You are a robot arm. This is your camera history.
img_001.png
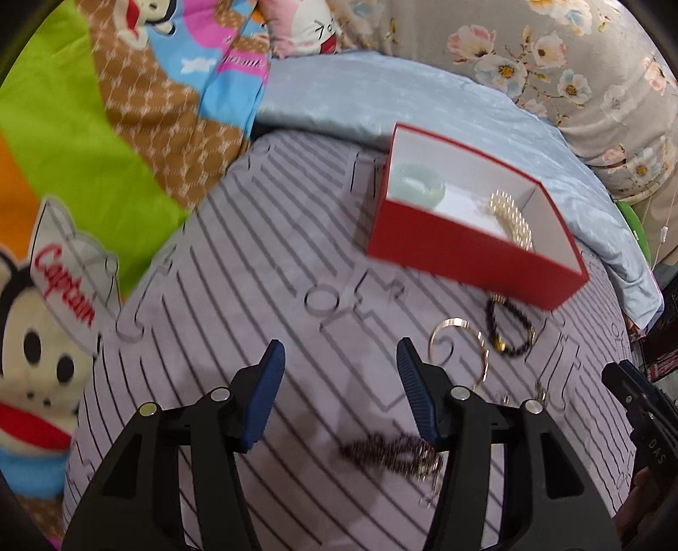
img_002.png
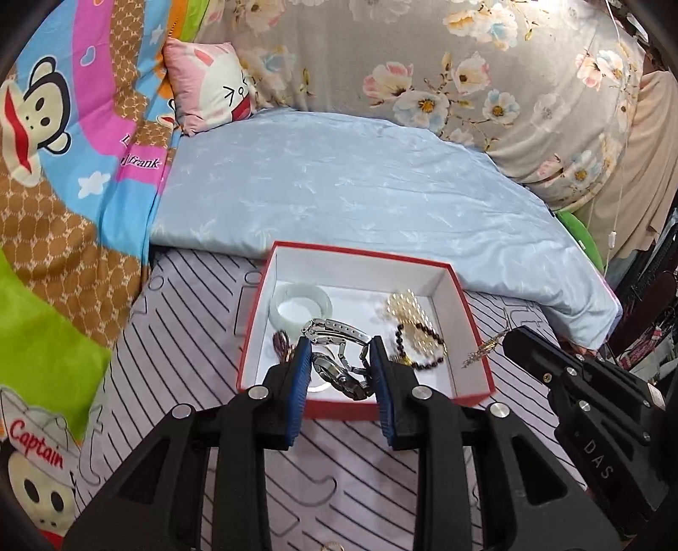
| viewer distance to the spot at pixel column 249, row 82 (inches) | 29.8 |
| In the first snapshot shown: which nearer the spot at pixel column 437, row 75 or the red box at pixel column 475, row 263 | red box at pixel column 475, row 263 |
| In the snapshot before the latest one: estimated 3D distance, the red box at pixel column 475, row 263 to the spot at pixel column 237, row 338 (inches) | 7.7 |
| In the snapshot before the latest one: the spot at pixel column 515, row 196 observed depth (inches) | 12.1 |
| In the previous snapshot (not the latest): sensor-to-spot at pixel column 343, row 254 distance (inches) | 8.8 |
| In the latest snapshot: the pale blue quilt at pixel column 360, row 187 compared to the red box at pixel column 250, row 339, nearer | red box |
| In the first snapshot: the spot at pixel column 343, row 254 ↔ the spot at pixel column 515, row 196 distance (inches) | 11.3 |
